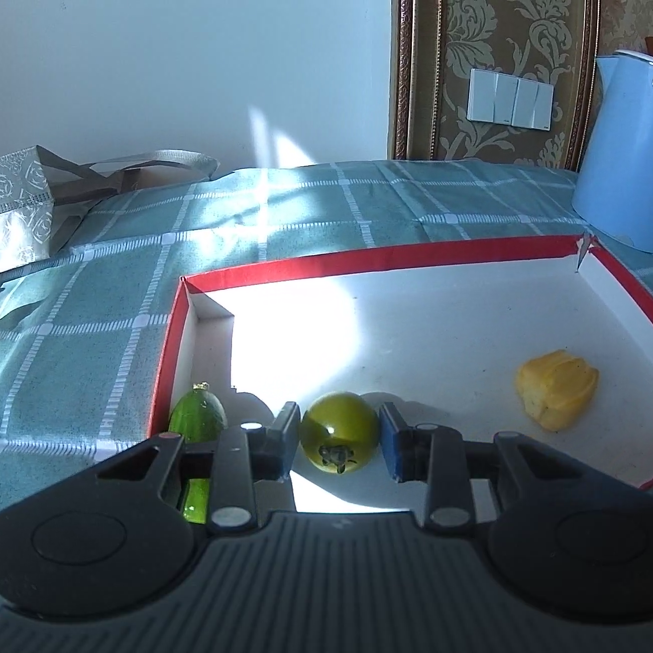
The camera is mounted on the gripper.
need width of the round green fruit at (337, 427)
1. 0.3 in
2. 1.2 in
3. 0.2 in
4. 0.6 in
2. 1.2 in
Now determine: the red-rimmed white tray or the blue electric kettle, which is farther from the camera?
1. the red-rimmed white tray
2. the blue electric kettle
2. the blue electric kettle
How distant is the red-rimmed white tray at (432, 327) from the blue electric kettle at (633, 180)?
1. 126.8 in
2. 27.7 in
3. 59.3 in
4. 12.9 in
4. 12.9 in
